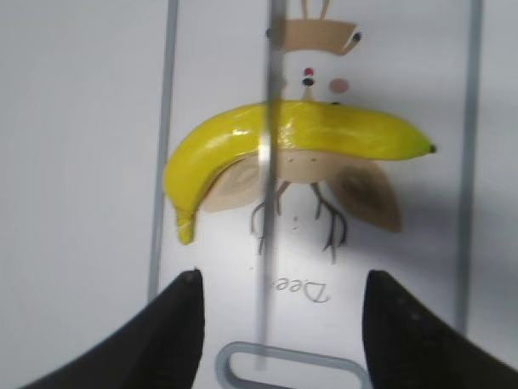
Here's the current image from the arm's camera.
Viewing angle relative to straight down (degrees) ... 13
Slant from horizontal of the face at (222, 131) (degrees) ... 22
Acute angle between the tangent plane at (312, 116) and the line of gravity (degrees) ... 53
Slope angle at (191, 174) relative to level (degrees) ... 12
